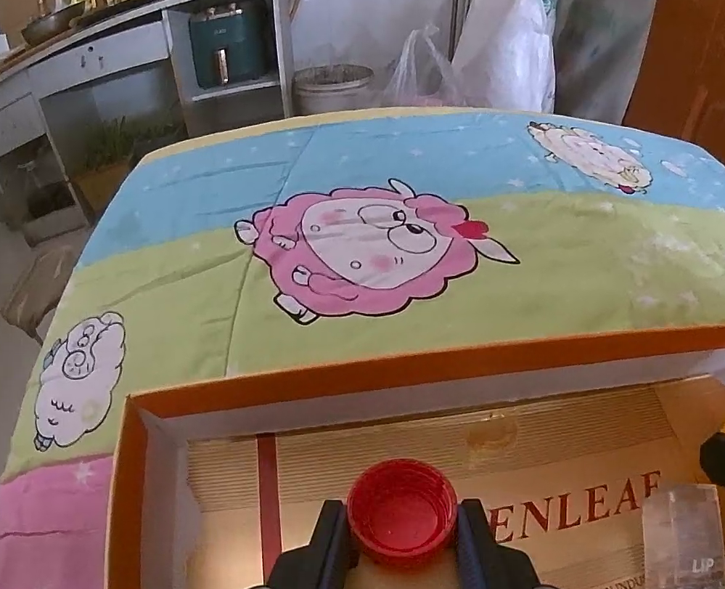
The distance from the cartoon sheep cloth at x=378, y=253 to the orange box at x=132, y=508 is 150 millimetres.
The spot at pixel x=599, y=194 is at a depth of 252 millimetres.
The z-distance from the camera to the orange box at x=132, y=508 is 103 millimetres.
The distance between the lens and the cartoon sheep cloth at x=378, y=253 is 210 millimetres.
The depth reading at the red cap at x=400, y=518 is 112 millimetres.
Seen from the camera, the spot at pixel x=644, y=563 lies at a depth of 92 millimetres.
